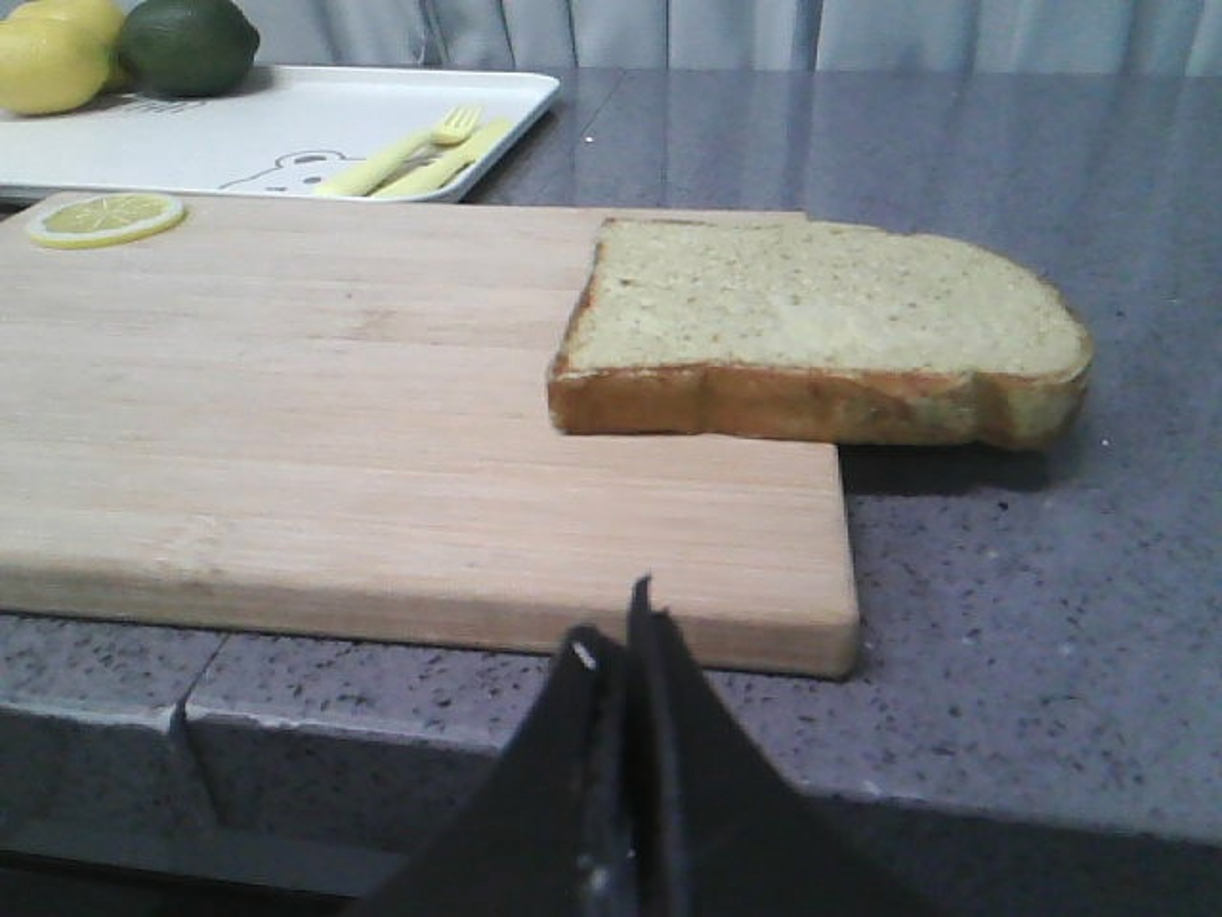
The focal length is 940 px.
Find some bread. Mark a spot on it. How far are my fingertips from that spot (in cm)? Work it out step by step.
Where the fingertips would meet: pixel (628, 694), depth ≈ 11.7 cm
Bread: pixel (823, 325), depth ≈ 26.0 cm
Forward = object depth − fingertip depth = 26.0 − 11.7 = 14.3 cm
Right of the fingertips ≈ 5.8 cm
Down from the fingertips ≈ -6.3 cm
Distance = √(forward² + right² + down²) = √(14.3² + 5.8² + (-6.3)²) = 16.7 cm
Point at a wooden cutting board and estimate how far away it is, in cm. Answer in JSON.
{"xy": [325, 421], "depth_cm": 25.2}
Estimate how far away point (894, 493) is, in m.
0.251
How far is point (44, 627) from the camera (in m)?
0.211
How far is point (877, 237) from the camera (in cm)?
31.8
